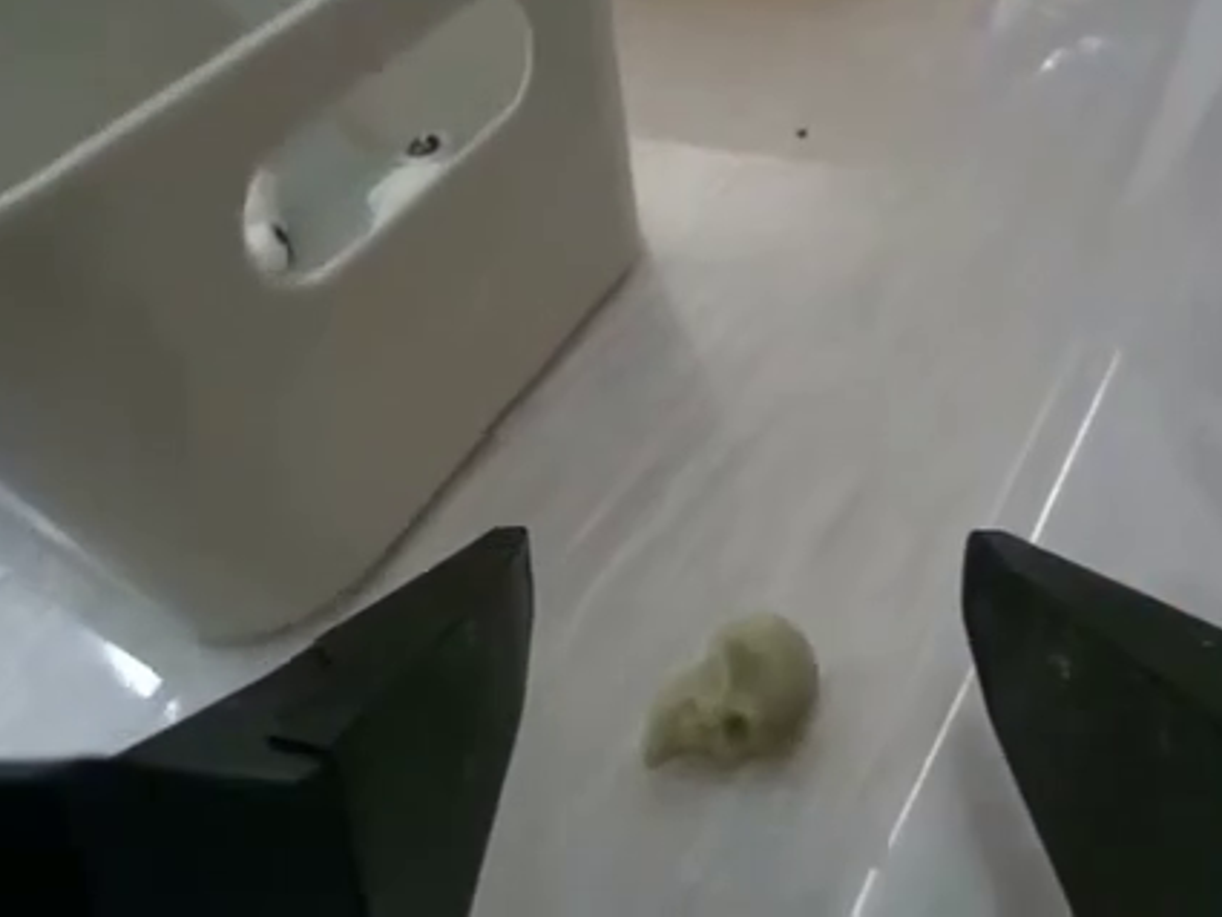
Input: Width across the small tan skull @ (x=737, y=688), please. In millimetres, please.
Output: 21 millimetres
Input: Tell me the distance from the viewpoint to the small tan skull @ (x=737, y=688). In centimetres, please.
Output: 11.8 centimetres
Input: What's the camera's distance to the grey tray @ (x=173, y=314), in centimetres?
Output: 10.7 centimetres
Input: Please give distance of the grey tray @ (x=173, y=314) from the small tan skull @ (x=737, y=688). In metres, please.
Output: 0.082 metres
